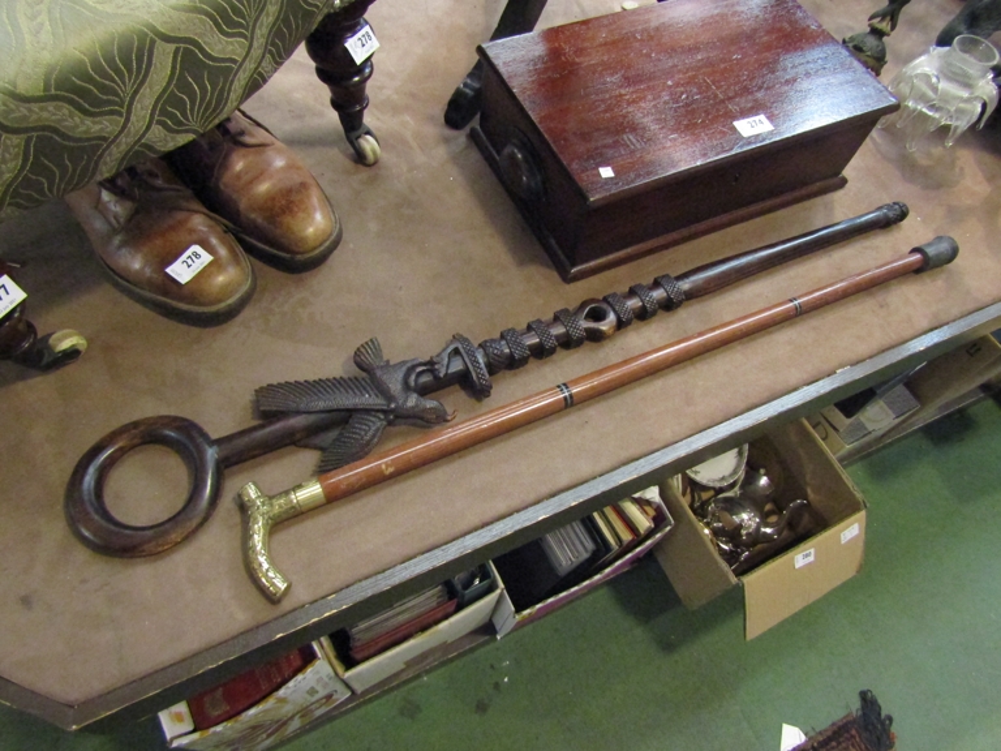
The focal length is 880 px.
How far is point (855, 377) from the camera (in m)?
1.008
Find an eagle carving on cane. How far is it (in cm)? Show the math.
Position in the image: (356, 400)
Edge pixels: (262, 413), (439, 403)
Apparent size = sqrt((439 - 262)^2 + (413 - 403)^2) = 177 px
Actual size: about 17.6 cm
Depth = focal length * actual size / apparent size = 880 * 17.6 / 177 = 87.5 cm
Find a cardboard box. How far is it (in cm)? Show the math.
Position in the image: (790, 566)
Edge pixels: (681, 597), (855, 488)
Apparent size = sqrt((855 - 681)^2 + (597 - 488)^2) = 205 px
Actual size: about 26.8 cm
Depth = focal length * actual size / apparent size = 880 * 26.8 / 205 = 115.0 cm
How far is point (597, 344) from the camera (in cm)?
99.5
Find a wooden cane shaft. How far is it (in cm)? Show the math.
Position in the image: (593, 383)
Edge pixels: (322, 488), (922, 258)
Apparent size = sqrt((922 - 322)^2 + (488 - 258)^2) = 643 px
Actual size: about 66.7 cm
Depth = focal length * actual size / apparent size = 880 * 66.7 / 643 = 91.3 cm
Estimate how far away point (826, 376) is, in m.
1.005
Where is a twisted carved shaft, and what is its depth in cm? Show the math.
Position in the image: (651, 300)
Edge pixels: (420, 382), (905, 206)
Apparent size = sqrt((905 - 420)^2 + (382 - 206)^2) = 516 px
Actual size: about 57.7 cm
Depth = focal length * actual size / apparent size = 880 * 57.7 / 516 = 98.4 cm
